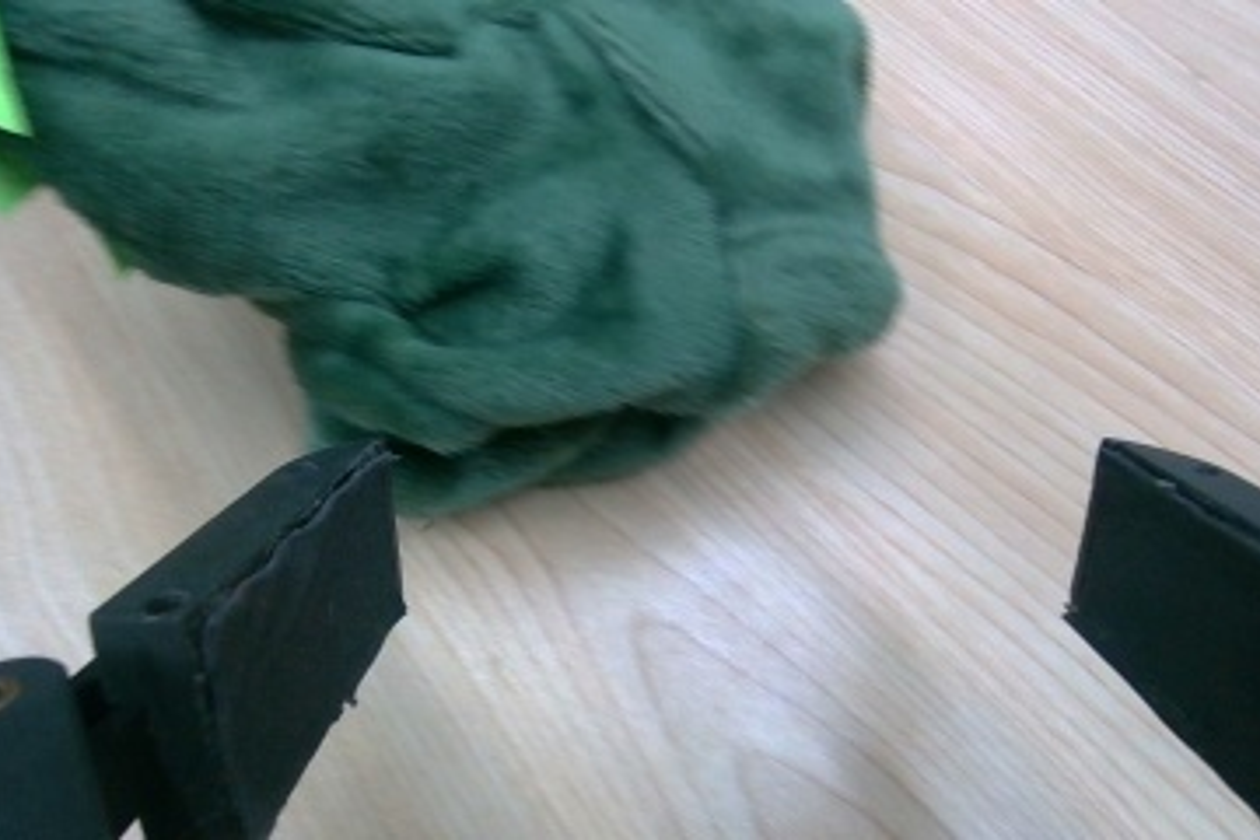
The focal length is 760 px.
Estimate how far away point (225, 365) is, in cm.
15.8
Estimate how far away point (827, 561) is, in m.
0.14
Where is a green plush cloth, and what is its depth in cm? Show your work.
Pixel: (530, 197)
Edge pixels: (127, 255), (880, 255)
Span in the image = 880 - 127 = 753 px
Actual span ≈ 11.6 cm
Distance = focal length * actual span / span in the image = 760 * 11.6 / 753 = 11.7 cm
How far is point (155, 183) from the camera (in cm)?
10.1
